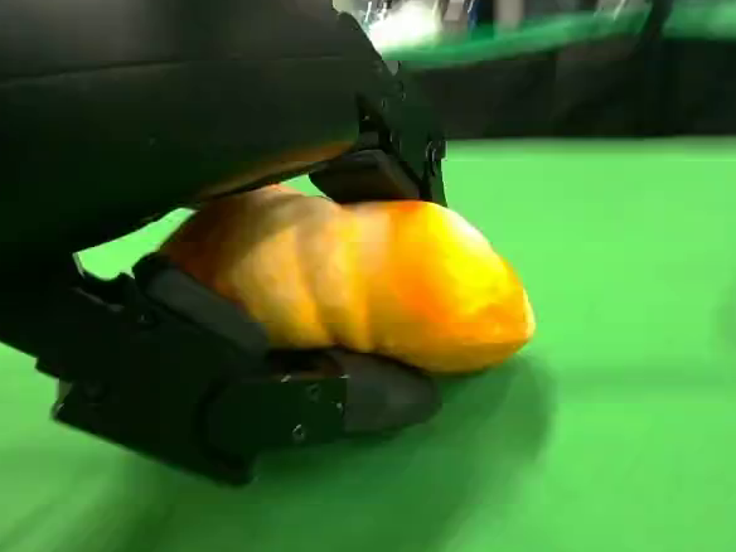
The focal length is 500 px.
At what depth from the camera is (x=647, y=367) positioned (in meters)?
0.14

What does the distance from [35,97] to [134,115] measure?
0.41 inches

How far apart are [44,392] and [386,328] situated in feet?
0.46

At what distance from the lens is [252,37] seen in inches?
2.91

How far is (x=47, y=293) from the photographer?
73 millimetres

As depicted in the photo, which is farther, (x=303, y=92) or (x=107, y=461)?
(x=107, y=461)

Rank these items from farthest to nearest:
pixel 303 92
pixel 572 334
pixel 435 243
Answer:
pixel 572 334 → pixel 435 243 → pixel 303 92

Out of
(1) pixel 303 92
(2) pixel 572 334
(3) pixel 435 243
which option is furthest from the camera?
(2) pixel 572 334

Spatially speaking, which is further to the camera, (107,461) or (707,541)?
(107,461)

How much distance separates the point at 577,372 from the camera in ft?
0.48

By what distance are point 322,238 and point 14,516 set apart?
10.6 centimetres

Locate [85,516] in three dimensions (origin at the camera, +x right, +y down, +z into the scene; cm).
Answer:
(-6.9, 5.9, 11.9)

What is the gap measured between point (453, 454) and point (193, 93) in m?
0.10

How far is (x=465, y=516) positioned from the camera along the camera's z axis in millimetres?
105

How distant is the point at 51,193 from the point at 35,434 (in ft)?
0.43

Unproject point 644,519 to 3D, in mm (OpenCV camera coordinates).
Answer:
(56, 49, 98)

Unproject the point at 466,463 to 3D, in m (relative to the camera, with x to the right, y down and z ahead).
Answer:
(0.024, 0.045, 0.119)

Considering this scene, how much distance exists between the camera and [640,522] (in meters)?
0.10

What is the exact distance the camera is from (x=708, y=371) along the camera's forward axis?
0.454 ft

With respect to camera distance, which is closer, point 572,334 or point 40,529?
point 40,529

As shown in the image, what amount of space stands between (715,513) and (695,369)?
53 mm

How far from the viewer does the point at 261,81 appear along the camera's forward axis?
0.07 m

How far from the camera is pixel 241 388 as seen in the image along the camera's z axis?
0.09 metres
